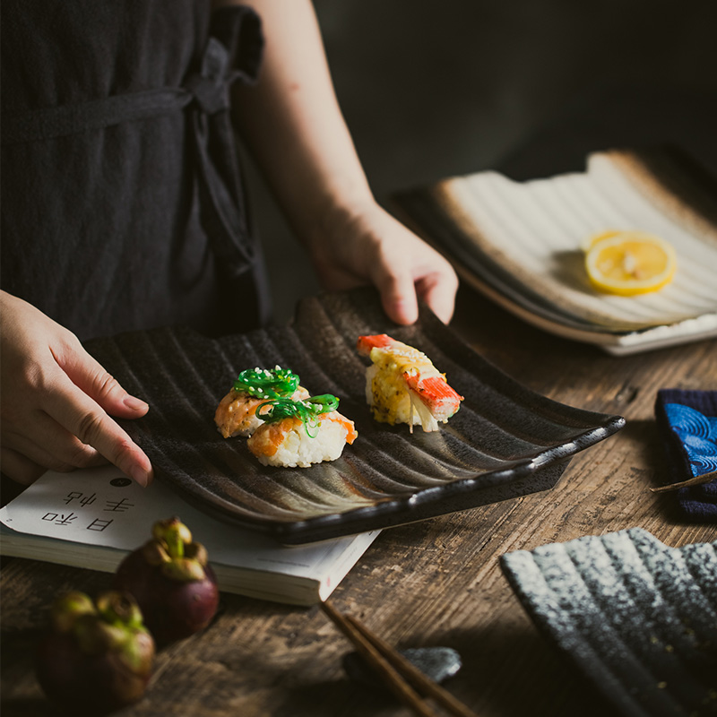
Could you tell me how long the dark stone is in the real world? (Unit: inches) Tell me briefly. Probably 1.9 in.
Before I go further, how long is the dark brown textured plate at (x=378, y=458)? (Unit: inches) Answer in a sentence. That's around 11.0 in.
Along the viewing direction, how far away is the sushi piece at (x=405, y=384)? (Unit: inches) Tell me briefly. 27.1 in or so.
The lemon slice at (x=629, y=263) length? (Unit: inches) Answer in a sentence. It comes to about 2.5 in.
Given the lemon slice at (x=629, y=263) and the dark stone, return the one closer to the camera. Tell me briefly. Looks like the dark stone.
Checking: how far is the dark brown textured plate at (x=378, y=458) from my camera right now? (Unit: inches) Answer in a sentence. I'd estimate 26.1 in.
